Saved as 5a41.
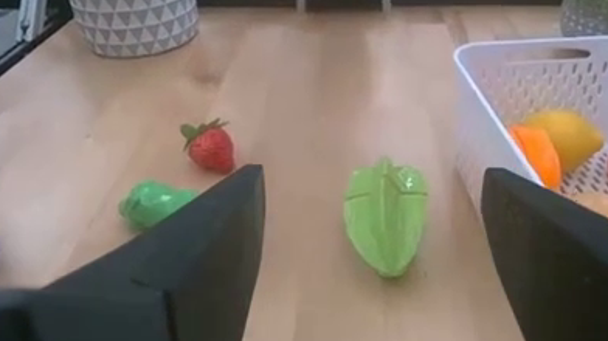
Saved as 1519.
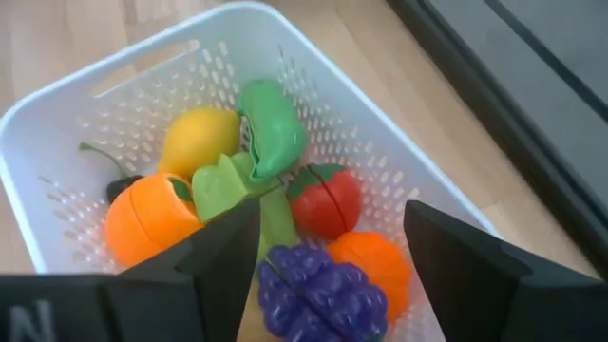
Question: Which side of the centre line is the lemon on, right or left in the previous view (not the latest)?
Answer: Right

